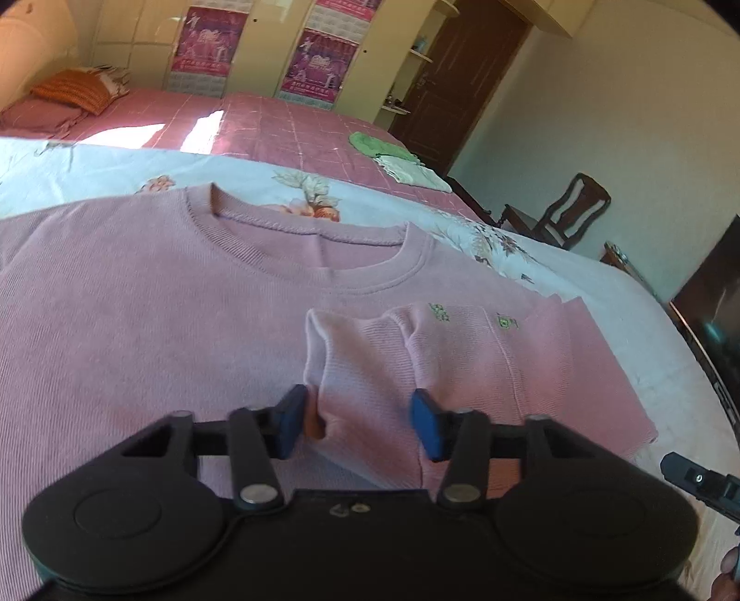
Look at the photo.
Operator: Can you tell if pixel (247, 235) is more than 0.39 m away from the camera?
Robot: Nope
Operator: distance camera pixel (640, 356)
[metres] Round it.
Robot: 0.4 m
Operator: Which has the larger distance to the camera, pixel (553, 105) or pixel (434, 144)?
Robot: Pixel (434, 144)
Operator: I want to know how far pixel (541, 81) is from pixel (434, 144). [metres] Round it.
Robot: 1.2 m
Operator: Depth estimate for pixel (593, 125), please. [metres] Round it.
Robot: 1.8 m
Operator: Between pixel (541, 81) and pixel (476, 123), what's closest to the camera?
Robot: Pixel (541, 81)
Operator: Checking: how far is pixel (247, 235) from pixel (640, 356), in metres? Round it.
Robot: 0.5 m
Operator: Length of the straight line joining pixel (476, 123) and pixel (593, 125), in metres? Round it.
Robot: 1.2 m
